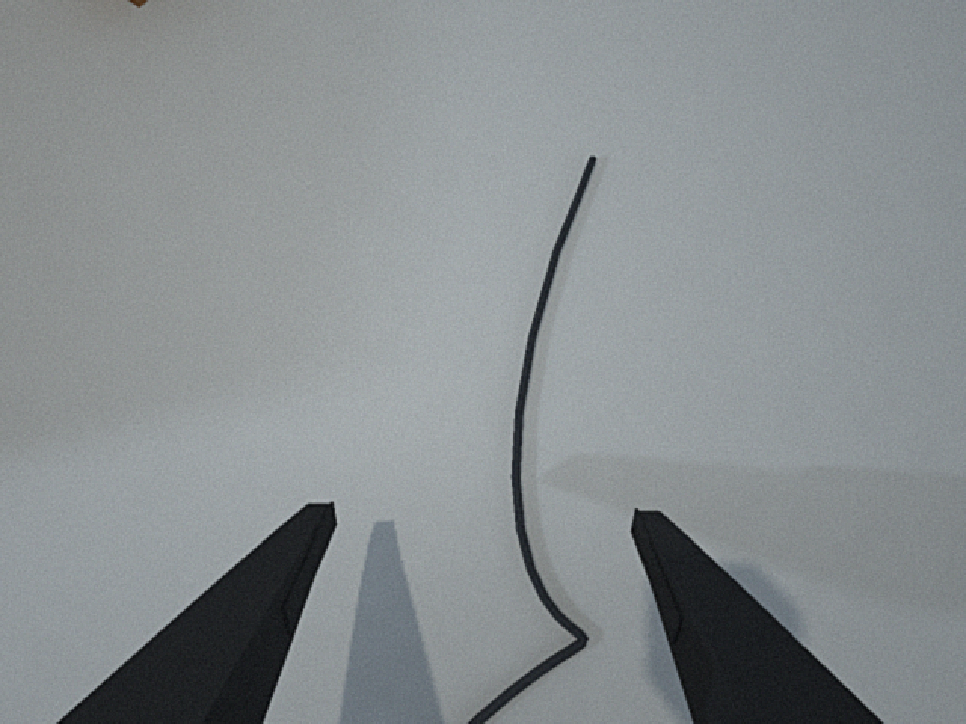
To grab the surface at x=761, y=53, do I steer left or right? Right.
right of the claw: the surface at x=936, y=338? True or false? True.
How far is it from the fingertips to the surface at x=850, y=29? 0.293 m.
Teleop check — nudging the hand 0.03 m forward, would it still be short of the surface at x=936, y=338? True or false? True.
